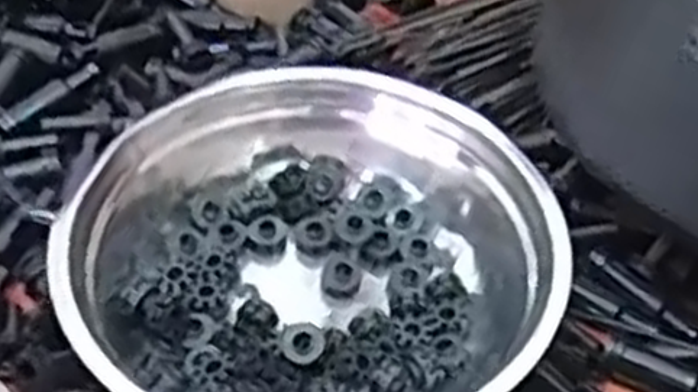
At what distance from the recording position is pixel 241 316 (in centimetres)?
53.0

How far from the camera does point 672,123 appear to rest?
21.43 inches

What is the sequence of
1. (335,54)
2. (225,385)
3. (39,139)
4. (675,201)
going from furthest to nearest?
(335,54), (39,139), (675,201), (225,385)

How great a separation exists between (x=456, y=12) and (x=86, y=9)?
24.5 cm

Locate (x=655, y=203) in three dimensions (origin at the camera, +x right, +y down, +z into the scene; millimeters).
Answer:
(147, 4, 546)

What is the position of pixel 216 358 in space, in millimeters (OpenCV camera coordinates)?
(-58, 72, 509)

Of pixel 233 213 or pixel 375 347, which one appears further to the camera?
pixel 233 213

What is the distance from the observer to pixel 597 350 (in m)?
0.540

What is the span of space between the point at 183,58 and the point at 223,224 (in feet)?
0.606

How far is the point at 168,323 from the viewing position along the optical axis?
1.718 feet

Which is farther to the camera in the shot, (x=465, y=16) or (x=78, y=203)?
(x=465, y=16)

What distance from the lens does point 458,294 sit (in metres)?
0.552

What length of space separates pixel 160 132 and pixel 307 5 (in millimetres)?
265

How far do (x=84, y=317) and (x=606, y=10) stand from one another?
0.934 ft

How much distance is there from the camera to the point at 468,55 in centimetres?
73.1

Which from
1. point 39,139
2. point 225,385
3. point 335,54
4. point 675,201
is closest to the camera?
point 225,385

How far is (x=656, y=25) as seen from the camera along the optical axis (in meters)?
0.543

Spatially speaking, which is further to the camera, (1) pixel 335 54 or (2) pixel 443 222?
(1) pixel 335 54

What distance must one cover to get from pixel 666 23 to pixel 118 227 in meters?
0.278

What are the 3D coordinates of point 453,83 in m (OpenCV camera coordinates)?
(0.065, -0.070, 0.705)

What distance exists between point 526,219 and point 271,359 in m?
0.130

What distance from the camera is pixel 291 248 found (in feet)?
1.882

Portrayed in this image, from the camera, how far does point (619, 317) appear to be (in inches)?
22.40
